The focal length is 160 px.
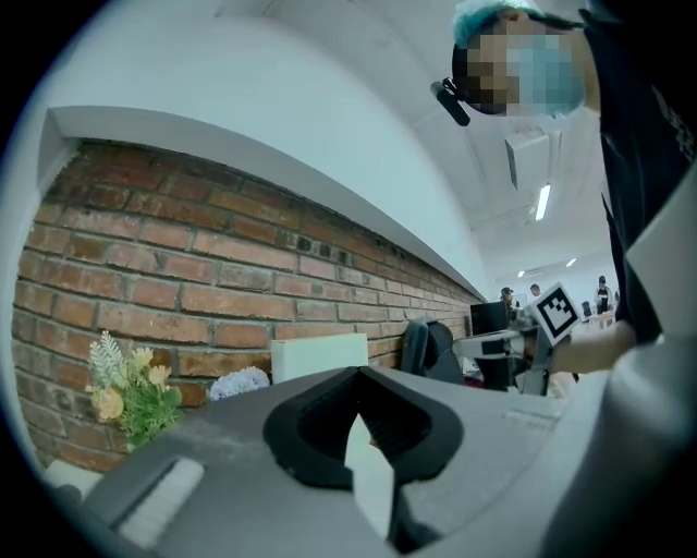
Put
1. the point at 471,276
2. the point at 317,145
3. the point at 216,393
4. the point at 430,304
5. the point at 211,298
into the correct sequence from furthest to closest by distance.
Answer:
the point at 471,276
the point at 430,304
the point at 317,145
the point at 211,298
the point at 216,393

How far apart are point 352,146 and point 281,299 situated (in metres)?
0.470

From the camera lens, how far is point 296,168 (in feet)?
0.962

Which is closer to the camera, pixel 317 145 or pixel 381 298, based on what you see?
pixel 317 145

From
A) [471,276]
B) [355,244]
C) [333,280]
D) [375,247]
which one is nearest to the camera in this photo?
[333,280]

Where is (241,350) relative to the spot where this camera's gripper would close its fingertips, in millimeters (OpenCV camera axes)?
(-224, 79, 160)

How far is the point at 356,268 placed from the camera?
53.6 centimetres

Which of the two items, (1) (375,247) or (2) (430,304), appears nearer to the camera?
(1) (375,247)

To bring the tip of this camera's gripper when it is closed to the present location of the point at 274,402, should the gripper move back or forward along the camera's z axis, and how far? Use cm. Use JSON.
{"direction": "back", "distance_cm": 4.8}

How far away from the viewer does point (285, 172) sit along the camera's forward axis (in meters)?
0.302

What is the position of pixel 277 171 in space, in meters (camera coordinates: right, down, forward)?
(-0.163, -0.237, 0.296)

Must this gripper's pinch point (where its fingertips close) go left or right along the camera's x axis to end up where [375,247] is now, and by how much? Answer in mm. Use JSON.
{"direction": "right", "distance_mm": 79}

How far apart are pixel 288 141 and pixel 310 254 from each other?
0.885 feet

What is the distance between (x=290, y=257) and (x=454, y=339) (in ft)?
4.328

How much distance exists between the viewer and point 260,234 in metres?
0.341

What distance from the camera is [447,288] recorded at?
47.31 inches

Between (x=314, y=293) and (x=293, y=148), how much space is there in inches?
13.03

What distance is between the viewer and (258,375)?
0.233 m

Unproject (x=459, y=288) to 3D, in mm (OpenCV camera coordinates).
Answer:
(1077, 64, 1501)

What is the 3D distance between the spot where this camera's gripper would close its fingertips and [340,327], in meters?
0.346

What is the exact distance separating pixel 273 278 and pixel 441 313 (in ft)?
3.401

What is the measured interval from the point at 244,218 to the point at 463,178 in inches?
114.75

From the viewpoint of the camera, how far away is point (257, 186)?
0.347 metres

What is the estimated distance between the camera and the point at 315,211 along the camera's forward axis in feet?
1.508

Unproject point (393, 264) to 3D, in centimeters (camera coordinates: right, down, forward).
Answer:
(17.7, -7.7, 69.8)

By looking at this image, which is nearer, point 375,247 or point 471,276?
point 375,247

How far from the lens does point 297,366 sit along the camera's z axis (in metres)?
0.252
